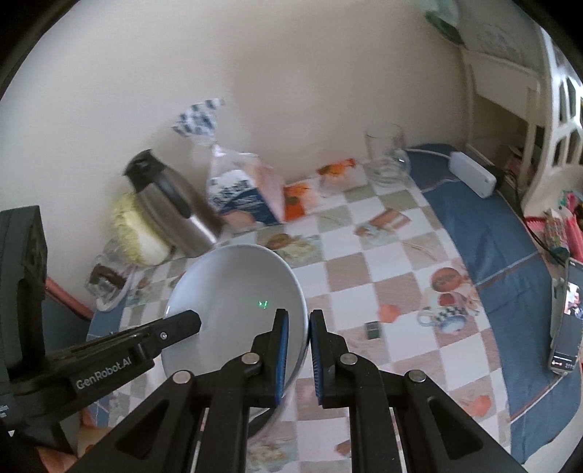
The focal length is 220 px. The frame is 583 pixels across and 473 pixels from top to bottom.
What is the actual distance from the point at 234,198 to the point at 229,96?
0.765 feet

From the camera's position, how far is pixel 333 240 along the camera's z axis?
1.288 feet

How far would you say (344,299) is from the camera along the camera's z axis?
0.321 m

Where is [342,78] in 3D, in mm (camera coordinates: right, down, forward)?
(98, -373, 349)

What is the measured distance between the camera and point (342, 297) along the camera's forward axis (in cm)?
32.5

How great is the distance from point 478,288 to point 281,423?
338 mm

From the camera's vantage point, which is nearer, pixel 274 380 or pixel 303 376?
pixel 274 380

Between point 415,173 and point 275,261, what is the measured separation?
43.4cm

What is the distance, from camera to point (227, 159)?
1.259ft

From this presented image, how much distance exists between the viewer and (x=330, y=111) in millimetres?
411

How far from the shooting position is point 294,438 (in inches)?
8.72

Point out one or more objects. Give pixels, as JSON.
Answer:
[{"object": "empty glass", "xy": [388, 156]}]

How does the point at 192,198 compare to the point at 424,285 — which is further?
the point at 192,198

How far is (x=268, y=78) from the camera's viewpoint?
1.143 feet

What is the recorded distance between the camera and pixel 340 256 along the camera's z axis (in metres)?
0.369

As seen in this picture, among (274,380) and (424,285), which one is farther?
(424,285)

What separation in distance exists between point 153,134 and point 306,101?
36.9 centimetres

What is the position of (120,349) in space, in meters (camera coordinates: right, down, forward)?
(-0.079, 0.042, 0.072)
